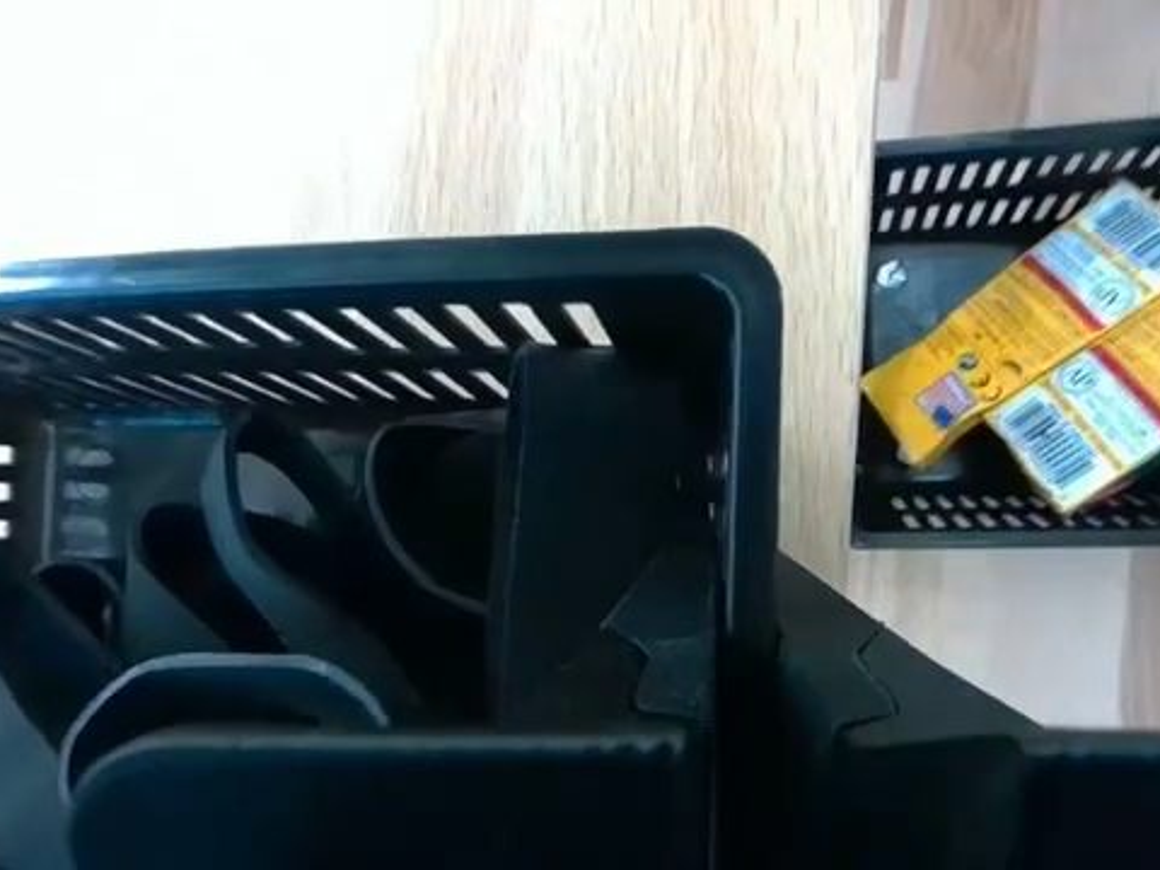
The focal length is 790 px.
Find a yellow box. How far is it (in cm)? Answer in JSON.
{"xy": [1112, 257], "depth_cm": 21.5}
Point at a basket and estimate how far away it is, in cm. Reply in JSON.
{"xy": [972, 192], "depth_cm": 23.0}
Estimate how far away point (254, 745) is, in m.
0.035
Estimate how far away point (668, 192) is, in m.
0.129
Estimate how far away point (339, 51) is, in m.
0.141
